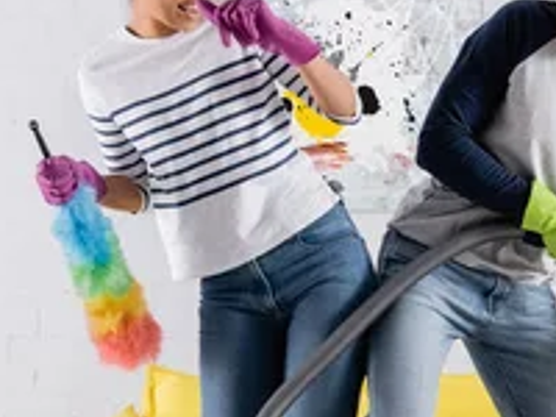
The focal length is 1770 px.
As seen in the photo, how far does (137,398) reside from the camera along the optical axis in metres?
4.86

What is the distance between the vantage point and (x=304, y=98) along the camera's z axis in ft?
8.73

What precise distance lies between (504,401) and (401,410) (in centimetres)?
25

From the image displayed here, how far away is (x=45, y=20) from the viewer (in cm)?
485

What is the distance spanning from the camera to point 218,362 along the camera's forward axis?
2.71m

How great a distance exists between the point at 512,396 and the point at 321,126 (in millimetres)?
1999

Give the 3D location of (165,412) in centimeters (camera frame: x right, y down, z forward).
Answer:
(-27, 50, 439)

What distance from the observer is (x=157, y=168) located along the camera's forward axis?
8.90 ft

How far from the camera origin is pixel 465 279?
109 inches

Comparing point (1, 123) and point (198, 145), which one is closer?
point (198, 145)

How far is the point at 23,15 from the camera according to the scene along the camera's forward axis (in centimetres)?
486

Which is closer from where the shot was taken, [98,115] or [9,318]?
[98,115]

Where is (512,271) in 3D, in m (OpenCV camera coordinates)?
(0.37, 0.10, 2.80)

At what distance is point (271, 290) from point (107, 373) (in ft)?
7.43

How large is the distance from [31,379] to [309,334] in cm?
238

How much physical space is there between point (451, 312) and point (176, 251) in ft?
1.42

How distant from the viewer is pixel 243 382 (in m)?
2.68

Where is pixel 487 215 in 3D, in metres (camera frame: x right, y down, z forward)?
(0.33, 0.01, 2.78)

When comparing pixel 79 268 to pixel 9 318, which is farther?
pixel 9 318

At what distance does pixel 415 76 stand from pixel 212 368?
7.16 feet

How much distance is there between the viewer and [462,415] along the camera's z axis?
433 cm
